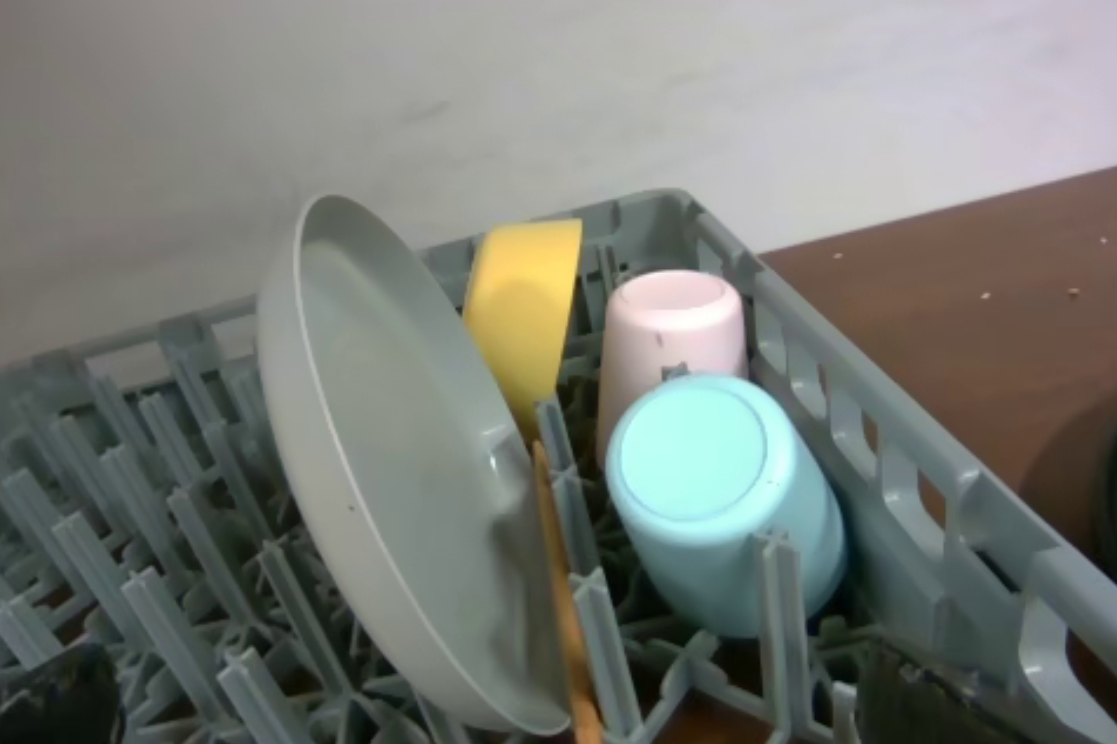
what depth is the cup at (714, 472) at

22.3 centimetres, roughly.

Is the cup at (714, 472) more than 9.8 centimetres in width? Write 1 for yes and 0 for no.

0

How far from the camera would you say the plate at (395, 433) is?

About 28.2 centimetres.

